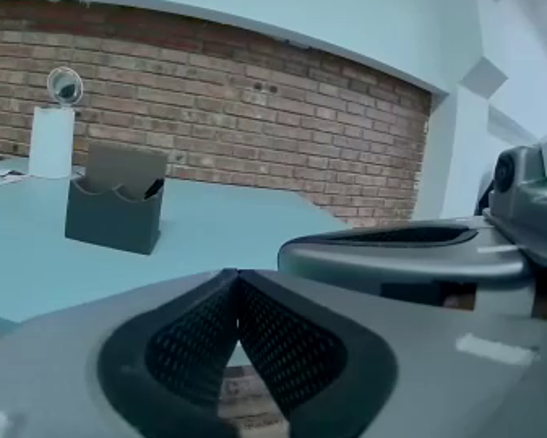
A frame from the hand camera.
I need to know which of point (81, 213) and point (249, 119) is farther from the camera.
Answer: point (249, 119)
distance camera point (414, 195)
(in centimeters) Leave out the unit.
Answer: 144.6
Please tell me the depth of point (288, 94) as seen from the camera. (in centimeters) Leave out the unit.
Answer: 95.3
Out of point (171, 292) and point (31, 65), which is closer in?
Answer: point (171, 292)
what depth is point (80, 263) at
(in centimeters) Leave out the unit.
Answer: 29.3
